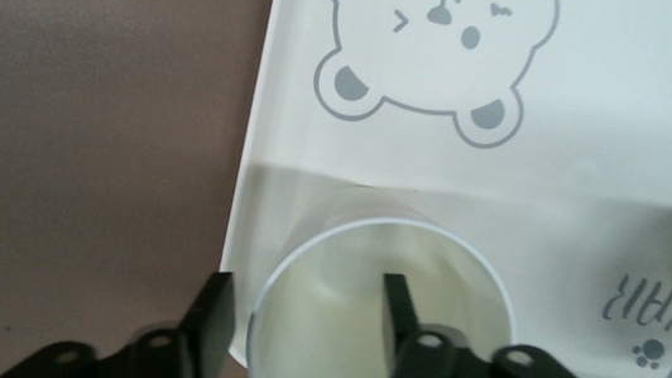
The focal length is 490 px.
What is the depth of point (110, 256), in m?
0.214
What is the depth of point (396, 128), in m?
0.211
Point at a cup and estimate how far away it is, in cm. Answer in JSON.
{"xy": [315, 347], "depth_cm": 16.7}
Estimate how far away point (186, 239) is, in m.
0.215
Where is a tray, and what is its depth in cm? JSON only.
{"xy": [505, 61], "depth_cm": 21.1}
